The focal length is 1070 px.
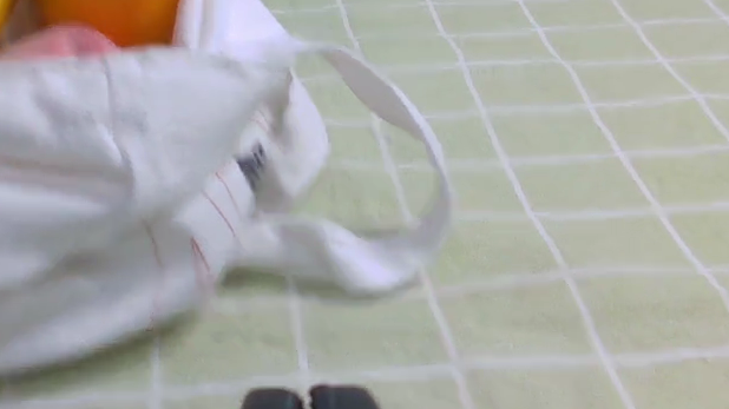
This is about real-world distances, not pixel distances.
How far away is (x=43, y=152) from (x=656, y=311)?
0.215 metres

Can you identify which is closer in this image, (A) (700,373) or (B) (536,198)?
(A) (700,373)

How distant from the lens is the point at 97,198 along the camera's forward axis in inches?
12.26

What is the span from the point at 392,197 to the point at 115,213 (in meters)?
0.146

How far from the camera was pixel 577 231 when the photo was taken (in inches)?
16.42

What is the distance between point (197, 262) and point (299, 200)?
8.3cm

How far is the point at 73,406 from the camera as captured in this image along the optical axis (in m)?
0.339

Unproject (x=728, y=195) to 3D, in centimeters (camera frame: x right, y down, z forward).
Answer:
(14.3, -0.4, 43.8)

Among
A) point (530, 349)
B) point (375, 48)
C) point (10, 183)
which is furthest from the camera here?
point (375, 48)

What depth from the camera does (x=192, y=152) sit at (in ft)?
1.084

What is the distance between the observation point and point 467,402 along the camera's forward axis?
34.3 cm

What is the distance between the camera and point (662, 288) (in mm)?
390

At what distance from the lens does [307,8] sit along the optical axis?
1.895 ft

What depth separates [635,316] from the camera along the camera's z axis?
0.378 meters

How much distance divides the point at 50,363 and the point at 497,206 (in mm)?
183

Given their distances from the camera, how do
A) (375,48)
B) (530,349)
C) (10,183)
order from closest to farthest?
(10,183)
(530,349)
(375,48)

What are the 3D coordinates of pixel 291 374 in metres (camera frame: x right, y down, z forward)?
(-0.024, 0.056, 0.352)

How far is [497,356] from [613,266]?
0.067 m

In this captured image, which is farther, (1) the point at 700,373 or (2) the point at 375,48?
(2) the point at 375,48

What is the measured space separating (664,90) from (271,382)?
0.837ft

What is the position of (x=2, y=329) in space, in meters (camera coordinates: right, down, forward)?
(-0.112, 0.039, 0.323)

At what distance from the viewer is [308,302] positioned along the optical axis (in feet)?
1.250
